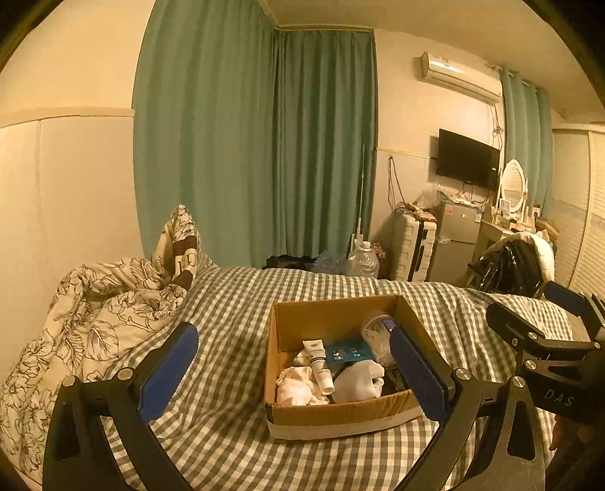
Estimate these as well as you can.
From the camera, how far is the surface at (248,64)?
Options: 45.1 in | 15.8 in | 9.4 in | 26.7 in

45.1 in

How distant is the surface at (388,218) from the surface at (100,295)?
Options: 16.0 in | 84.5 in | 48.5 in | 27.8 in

84.5 in

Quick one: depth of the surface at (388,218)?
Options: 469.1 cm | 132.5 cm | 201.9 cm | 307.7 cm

201.9 cm

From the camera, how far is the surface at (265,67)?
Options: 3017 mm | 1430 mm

1430 mm

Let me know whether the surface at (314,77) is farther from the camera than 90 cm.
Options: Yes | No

Yes

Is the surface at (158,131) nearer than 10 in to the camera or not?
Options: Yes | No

No

